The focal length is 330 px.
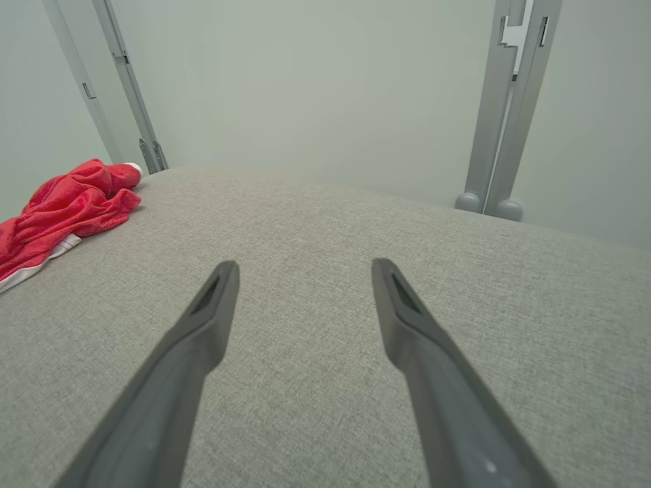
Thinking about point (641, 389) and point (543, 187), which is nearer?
point (641, 389)

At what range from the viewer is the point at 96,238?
320 millimetres

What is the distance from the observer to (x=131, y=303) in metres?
0.233

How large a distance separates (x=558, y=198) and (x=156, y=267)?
1.881ft

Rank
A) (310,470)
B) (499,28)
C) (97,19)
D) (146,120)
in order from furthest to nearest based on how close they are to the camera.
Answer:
1. (146,120)
2. (97,19)
3. (499,28)
4. (310,470)

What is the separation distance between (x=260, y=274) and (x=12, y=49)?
30.83 inches

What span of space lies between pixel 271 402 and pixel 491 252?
19.4 centimetres

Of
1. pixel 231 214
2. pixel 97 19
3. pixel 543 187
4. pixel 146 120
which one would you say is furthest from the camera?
pixel 146 120

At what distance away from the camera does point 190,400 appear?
6.7cm

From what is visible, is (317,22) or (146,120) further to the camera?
(146,120)

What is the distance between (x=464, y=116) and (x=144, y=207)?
494 millimetres

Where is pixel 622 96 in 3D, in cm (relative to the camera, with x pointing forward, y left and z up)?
(43.9, -37.2, 18.5)

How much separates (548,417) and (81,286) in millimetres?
319

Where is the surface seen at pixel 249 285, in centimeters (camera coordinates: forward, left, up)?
(24.0, 5.5, -3.0)

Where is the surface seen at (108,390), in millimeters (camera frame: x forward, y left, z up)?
(177, 123, -84)

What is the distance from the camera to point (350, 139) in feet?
2.249

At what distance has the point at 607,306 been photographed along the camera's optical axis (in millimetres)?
212

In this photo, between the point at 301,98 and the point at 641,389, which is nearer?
the point at 641,389

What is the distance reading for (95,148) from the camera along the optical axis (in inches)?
30.21

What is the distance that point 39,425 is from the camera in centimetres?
16.4

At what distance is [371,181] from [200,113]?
52.9cm

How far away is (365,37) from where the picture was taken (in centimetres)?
56.7

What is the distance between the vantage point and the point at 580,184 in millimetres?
515
